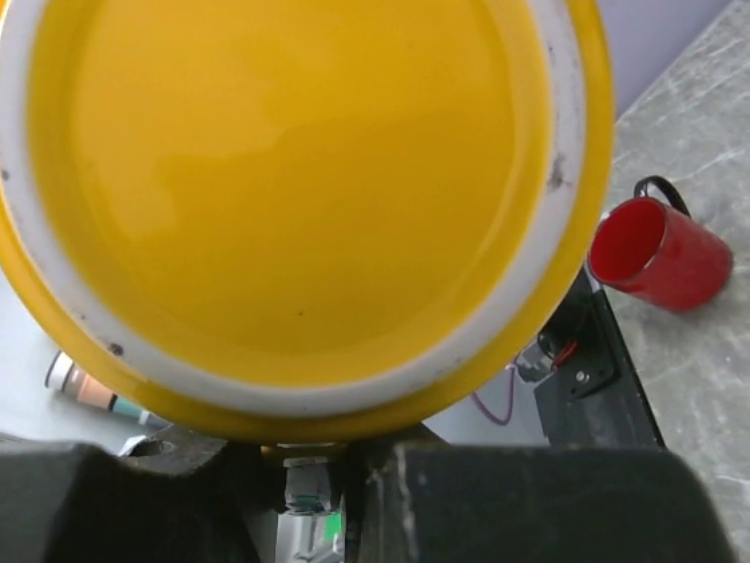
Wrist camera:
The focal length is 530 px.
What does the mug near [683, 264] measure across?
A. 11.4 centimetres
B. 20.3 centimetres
A
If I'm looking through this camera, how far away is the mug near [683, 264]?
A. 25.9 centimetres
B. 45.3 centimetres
B
